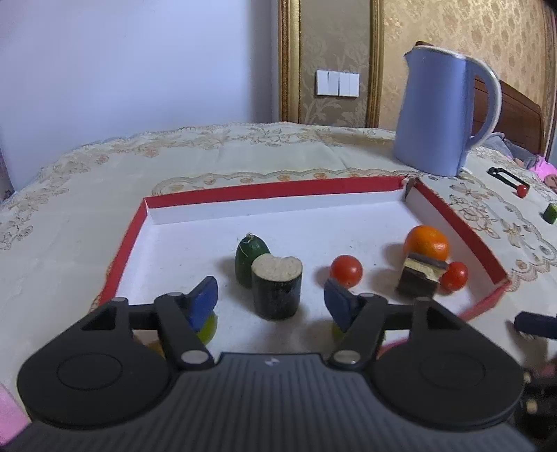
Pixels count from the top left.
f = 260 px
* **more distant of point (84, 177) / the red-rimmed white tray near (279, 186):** Point (84, 177)
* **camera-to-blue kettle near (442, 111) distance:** 33.5 centimetres
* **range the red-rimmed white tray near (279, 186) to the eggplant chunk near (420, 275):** 16.3 centimetres
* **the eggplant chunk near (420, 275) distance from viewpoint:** 16.4 centimetres
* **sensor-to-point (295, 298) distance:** 16.0 centimetres
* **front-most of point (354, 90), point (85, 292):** Point (85, 292)
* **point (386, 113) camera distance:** 93.2 centimetres
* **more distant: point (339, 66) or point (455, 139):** Point (339, 66)
